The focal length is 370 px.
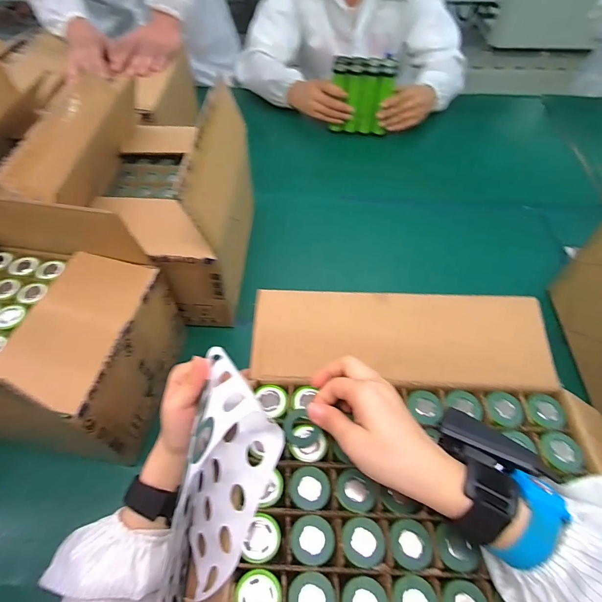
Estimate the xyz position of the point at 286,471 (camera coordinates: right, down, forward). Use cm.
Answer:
(-1.3, 14.3, 31.4)

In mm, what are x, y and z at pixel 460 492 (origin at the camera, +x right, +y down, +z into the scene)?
(106, 127, 249)

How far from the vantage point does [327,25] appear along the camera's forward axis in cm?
100.8

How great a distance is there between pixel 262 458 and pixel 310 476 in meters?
0.066

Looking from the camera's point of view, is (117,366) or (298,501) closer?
(298,501)

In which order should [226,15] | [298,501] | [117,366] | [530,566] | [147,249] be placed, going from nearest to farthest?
[530,566] → [298,501] → [117,366] → [147,249] → [226,15]

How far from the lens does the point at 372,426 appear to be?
0.273 m

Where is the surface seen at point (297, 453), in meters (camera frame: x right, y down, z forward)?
(-0.003, 0.132, 0.324)

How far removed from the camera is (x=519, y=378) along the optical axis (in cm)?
35.9

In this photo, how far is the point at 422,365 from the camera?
36.6 cm

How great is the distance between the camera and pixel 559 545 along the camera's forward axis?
0.234 metres

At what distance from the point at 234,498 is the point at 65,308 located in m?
0.296

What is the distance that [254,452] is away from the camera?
27.5 centimetres

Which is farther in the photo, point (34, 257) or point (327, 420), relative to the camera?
point (34, 257)

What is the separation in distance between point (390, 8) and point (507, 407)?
1.093 m

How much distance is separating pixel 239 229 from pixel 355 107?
46.2cm

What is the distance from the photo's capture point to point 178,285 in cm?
48.5

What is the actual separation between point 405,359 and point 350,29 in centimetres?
102.8

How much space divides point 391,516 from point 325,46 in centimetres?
115.4

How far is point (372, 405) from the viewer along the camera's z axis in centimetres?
28.1

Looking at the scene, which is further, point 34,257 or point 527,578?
point 34,257

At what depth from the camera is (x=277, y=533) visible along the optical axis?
0.946ft

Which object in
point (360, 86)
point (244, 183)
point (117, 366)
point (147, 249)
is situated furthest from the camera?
point (360, 86)
